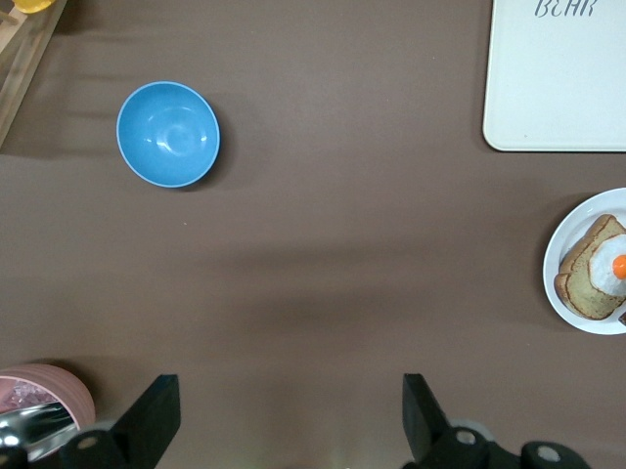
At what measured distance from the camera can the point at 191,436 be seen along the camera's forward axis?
0.634 metres

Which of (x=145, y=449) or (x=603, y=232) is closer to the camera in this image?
(x=145, y=449)

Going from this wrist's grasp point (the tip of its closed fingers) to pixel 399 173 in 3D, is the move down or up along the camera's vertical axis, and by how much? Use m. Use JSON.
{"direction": "up", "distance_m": 0.158}

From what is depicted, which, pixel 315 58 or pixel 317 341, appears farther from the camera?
pixel 317 341

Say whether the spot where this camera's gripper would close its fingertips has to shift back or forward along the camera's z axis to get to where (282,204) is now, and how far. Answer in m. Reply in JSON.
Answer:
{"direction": "forward", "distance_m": 0.397}

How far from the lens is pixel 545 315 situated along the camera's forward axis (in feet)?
1.953

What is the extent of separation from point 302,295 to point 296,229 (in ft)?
0.343

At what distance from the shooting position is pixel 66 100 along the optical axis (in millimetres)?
534

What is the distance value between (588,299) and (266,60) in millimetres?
582

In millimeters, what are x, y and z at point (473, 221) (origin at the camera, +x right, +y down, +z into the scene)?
(237, -26, 567)

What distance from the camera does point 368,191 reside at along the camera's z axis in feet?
1.831

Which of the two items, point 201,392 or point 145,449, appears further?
point 201,392

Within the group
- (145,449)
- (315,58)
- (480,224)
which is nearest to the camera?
(145,449)

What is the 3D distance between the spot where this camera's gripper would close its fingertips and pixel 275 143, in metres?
0.433

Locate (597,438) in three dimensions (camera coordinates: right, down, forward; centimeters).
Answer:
(47.5, 33.7, 63.7)

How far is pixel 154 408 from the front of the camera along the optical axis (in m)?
0.127

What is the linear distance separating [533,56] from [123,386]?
799 mm

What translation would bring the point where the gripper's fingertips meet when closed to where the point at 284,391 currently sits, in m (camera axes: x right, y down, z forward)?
(-0.042, 0.187, 0.454)

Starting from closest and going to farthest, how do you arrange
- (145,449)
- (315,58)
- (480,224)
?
(145,449) → (315,58) → (480,224)

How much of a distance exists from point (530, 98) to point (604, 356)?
43.0 centimetres

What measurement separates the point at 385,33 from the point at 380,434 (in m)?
0.623

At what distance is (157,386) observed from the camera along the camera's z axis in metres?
0.138

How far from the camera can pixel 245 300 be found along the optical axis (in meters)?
0.589

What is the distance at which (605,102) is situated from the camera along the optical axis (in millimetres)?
533

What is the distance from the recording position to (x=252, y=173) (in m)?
0.553

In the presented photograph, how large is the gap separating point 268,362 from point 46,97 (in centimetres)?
51.0

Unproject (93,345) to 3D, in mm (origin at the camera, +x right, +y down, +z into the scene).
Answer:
(-358, 171, 603)
